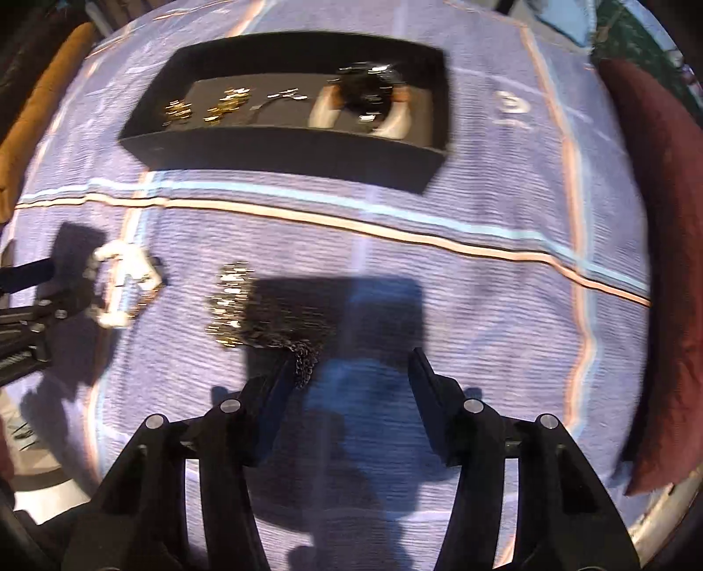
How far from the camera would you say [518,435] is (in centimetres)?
6.3

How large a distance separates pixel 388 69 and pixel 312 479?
0.745 feet

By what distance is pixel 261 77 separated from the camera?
155 millimetres

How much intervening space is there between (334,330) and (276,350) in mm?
31

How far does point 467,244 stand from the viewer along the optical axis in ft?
0.468

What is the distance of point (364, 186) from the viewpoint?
14.9 cm

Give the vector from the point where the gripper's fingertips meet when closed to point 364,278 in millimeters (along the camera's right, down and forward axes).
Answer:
(6, -41, 10)

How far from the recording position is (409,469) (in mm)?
119

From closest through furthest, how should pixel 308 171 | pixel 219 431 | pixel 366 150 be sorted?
pixel 219 431
pixel 366 150
pixel 308 171

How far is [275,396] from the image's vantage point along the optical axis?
0.283ft

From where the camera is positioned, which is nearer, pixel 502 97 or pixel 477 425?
pixel 477 425

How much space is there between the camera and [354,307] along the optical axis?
137 mm

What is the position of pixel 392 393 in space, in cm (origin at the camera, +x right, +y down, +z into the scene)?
(2.1, 5.4, 12.8)

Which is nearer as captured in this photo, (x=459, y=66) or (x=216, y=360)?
(x=216, y=360)

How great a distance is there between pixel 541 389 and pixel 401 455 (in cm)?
8.8

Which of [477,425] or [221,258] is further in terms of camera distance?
[221,258]

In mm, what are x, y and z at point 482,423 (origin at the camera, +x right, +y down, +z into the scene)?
(39, 40, 65)

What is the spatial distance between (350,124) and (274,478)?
0.211m

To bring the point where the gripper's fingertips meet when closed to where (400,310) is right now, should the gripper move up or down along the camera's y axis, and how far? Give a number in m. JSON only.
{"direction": "up", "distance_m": 0.024}

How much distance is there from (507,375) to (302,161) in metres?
0.161

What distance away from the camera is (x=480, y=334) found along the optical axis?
130mm

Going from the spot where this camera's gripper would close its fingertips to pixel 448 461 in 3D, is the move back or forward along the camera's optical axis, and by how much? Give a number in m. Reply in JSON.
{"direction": "back", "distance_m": 0.065}

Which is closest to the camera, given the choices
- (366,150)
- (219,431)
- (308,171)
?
(219,431)

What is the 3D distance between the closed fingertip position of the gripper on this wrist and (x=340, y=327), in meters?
0.018

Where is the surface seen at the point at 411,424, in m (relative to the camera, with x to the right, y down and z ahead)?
(0.031, 0.071, 0.124)

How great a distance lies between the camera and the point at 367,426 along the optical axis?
0.124 m
